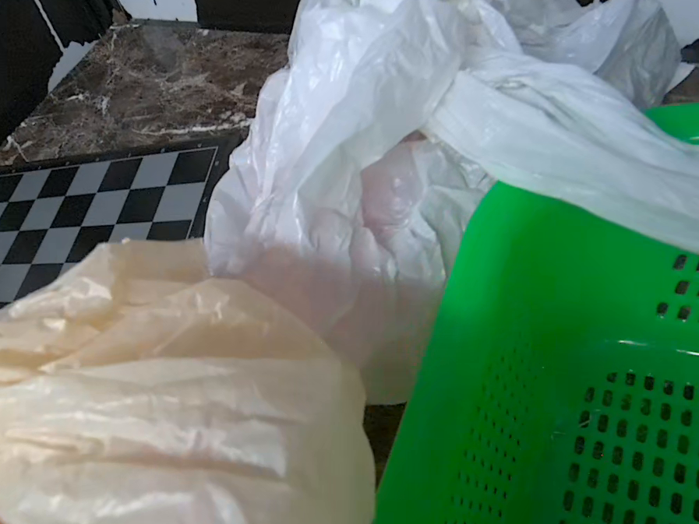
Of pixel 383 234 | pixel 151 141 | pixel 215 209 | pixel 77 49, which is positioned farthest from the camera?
pixel 77 49

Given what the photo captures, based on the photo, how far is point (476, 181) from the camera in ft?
0.74

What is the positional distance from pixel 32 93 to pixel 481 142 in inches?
23.14

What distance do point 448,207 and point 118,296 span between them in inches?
5.37

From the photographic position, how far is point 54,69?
599 millimetres

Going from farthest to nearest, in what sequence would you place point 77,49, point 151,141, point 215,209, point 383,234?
point 77,49 > point 151,141 > point 215,209 > point 383,234

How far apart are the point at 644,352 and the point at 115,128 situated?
43.4 centimetres

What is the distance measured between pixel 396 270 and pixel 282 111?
0.08 metres

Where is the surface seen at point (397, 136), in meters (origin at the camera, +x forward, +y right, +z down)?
(0.218, 0.015, -0.044)

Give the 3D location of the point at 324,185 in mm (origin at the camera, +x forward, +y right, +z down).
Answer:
(205, -11, -26)

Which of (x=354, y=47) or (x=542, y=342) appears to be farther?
(x=542, y=342)

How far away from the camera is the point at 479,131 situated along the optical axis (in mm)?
208

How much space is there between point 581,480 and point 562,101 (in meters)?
0.14

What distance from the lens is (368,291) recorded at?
8.11 inches

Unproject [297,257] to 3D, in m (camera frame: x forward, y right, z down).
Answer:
(0.199, -0.021, -0.001)

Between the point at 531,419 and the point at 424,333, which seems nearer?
the point at 424,333

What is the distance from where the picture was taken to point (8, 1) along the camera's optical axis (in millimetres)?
534

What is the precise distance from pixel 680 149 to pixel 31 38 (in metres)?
0.64

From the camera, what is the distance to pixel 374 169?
22.0cm

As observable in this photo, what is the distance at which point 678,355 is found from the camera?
261 mm

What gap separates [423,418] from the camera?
16.7 centimetres

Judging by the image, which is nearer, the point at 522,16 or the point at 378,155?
the point at 378,155

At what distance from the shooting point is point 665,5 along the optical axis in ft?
1.31
